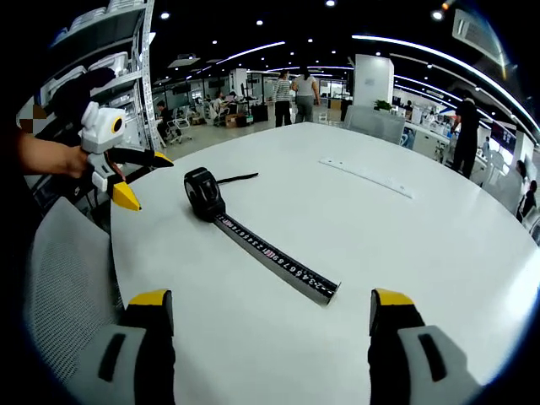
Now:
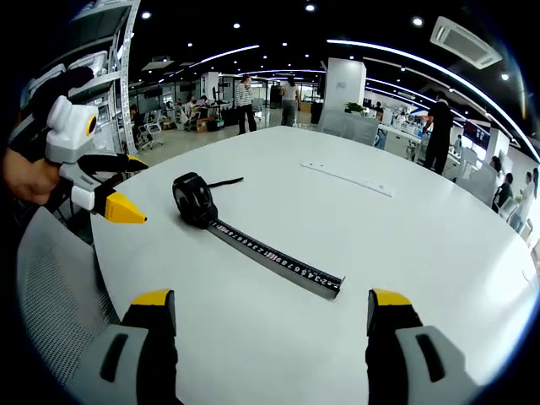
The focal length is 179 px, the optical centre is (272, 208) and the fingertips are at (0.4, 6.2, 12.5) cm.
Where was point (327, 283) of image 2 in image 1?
[322, 287]
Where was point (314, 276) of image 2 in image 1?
[309, 278]
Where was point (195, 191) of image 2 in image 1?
[202, 186]
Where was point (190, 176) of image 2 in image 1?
[199, 171]
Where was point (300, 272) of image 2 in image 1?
[295, 273]
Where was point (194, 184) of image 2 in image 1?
[202, 178]
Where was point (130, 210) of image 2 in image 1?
[128, 198]
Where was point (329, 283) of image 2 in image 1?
[323, 288]
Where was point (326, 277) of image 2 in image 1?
[322, 280]
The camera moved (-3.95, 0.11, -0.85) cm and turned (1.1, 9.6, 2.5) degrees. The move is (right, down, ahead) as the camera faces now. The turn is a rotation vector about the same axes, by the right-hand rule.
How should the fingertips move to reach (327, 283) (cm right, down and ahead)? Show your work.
Match in image 1: (322, 287)
Lens distortion: small
Without the rotation = (322, 287) rotated by (-1.1, -9.6, -2.5) degrees = (294, 287)
Shift in x = 294 − 327 = -33 px
Pixels from centre = 294 − 272 = 22 px
Depth = (focal length × move right − pixels from centre × move ahead) / shift = (179 × (-3.95) − 22 × (-0.85)) / (-33) = (-707.05 − (-18.7)) / (-33) = -688.35 / (-33) = 20.9 cm
Right of the camera ≈ 7.1 cm
Down from the camera ≈ 9.6 cm
From the fingertips = (right, down, depth) − fingertips = (7.1, 9.6, 20.9) − (0.4, 6.2, 12.5) = (6.7, 3.4, 8.4) cm
Between the fingers? no
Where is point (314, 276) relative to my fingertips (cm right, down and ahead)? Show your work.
Match in image 1: (309, 278)
Lens distortion: small
Without the rotation = (309, 278) rotated by (-1.1, -9.6, -2.5) degrees = (282, 279)
Shift in x = 282 − 314 = -32 px
Pixels from centre = 282 − 272 = 10 px
Depth = (focal length × move right − pixels from centre × move ahead) / shift = (179 × (-3.95) − 10 × (-0.85)) / (-32) = (-707.05 − (-8.5)) / (-32) = -698.55 / (-32) = 21.8 cm
Right of the camera ≈ 5.5 cm
Down from the camera ≈ 8.9 cm
From the fingertips = (right, down, depth) − fingertips = (5.5, 8.9, 21.8) − (0.4, 6.2, 12.5) = (5.1, 2.7, 9.3) cm
Between the fingers? no
